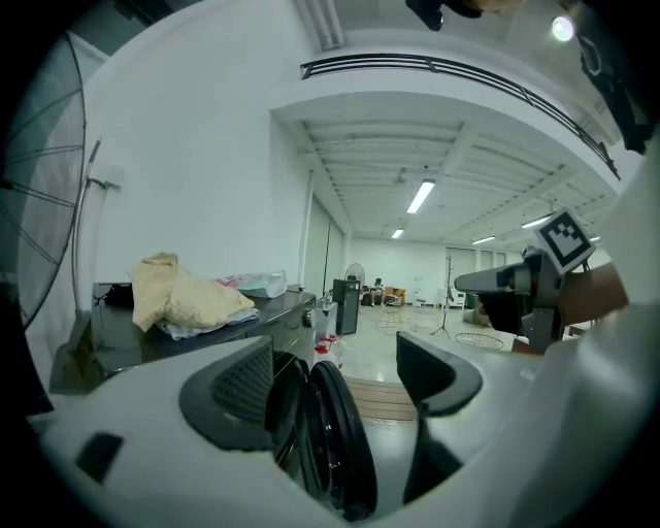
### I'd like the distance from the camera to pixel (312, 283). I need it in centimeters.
307.1

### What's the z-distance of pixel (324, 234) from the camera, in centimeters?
355.9

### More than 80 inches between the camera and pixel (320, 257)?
Yes.

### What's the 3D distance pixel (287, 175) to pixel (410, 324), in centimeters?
383.2

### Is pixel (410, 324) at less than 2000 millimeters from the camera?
No.

